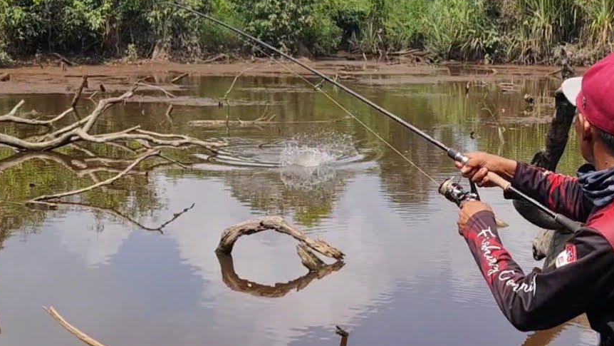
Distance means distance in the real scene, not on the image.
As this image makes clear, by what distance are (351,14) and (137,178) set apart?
24232 millimetres

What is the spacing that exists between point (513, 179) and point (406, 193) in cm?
666

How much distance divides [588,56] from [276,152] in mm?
17384

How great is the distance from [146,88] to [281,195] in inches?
483

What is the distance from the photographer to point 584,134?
7.60 ft

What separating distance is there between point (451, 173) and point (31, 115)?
27.2ft

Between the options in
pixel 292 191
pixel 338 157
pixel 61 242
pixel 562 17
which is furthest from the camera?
pixel 562 17

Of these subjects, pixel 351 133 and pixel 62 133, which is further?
pixel 351 133

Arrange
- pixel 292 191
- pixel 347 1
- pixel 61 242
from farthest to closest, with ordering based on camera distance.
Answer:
pixel 347 1 → pixel 292 191 → pixel 61 242

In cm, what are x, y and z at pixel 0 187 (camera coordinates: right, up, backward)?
(-350, -17, -996)

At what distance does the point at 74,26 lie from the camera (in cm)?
2749

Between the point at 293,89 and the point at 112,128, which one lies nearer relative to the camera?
the point at 112,128

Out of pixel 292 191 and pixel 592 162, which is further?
pixel 292 191

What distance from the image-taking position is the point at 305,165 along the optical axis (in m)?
11.3

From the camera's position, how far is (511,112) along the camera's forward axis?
17.2 meters

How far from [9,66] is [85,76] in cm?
1160

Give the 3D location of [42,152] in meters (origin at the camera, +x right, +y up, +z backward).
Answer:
(-3.65, 0.28, -12.03)

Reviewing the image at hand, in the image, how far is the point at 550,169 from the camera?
4.54 m

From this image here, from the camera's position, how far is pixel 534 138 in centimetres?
1365

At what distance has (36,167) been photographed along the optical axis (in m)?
11.2

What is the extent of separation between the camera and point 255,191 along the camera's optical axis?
974cm

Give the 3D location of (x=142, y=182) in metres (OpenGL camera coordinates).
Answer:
(-1.98, -0.12, -10.39)

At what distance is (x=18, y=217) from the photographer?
865cm
